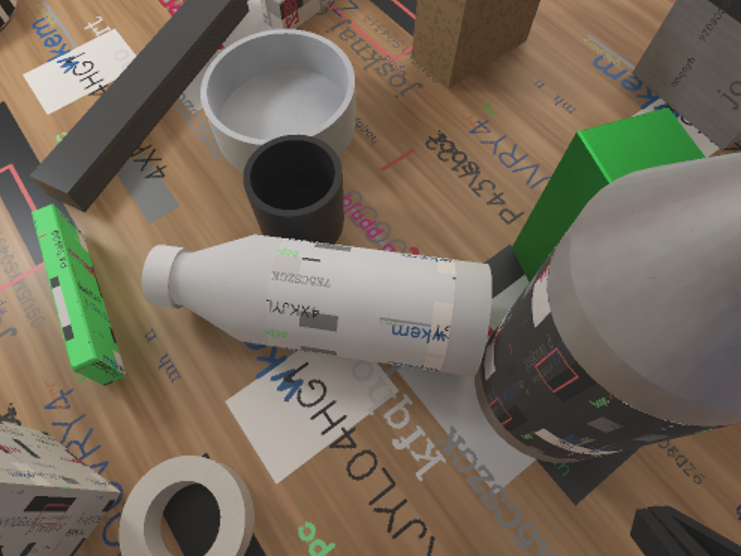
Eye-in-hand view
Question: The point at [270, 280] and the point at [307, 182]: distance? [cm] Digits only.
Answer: 9

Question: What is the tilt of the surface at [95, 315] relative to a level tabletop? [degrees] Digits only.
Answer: 90

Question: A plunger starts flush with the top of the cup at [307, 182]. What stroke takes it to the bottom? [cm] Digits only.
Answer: 4

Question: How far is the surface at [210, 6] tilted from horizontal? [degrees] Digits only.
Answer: 0

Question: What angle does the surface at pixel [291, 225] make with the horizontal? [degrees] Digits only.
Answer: 89

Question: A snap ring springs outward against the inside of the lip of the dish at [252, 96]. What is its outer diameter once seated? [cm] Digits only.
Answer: 8

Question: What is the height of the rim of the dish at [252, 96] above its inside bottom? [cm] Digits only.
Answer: 3

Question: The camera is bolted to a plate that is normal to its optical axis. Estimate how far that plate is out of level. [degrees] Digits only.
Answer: 25

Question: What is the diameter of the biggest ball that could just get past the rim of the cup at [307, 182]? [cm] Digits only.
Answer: 4

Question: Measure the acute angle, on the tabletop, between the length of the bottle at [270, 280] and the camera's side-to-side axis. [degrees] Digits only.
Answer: 8

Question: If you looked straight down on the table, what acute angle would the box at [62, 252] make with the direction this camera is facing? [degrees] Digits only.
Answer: 29

